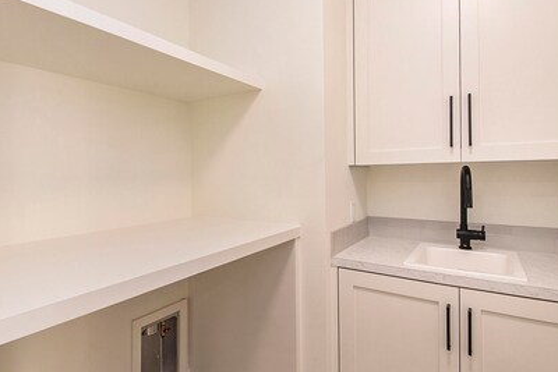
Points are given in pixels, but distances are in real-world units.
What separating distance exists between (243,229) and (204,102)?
0.79 meters

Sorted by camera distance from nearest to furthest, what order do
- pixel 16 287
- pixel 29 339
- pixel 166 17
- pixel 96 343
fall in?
pixel 16 287 < pixel 29 339 < pixel 96 343 < pixel 166 17

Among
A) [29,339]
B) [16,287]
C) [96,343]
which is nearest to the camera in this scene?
[16,287]

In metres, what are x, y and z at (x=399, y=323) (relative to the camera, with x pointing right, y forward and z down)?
(0.47, 1.35, 0.54)

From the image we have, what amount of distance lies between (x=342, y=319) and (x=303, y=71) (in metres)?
1.10

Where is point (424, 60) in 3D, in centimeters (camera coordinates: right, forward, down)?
(65, 146, -57)

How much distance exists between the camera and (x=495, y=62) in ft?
4.40

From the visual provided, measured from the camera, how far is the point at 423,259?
1.63m

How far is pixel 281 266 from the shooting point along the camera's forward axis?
4.97ft

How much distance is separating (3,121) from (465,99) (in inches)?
69.7

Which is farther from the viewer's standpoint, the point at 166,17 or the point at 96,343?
the point at 166,17

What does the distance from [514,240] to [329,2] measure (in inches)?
54.8

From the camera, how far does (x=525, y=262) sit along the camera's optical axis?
141cm

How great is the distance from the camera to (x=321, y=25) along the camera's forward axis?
137 cm

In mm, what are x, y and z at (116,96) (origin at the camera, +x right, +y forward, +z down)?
(-739, 1425, -408)

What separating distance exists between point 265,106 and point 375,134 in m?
0.55

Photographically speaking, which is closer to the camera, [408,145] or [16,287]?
[16,287]

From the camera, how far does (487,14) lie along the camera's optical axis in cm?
134

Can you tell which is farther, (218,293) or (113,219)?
(218,293)

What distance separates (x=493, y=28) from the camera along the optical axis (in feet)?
4.38

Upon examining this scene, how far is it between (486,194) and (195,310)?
161 cm

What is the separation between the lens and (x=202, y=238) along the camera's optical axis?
1.21m

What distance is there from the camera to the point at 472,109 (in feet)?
4.56
